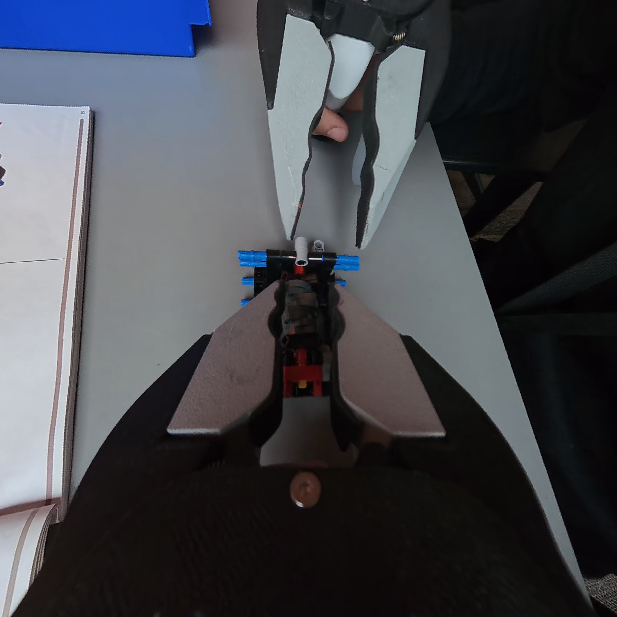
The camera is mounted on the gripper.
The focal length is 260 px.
From the camera, how far is pixel (1,241)?
A. 157 mm B. 98 mm
A
Estimate the camera's range to pixel (163,113).
A. 128 mm B. 215 mm
B
Now find how far pixel (1,241) is from pixel (500,131).
A. 465 mm B. 655 mm
A
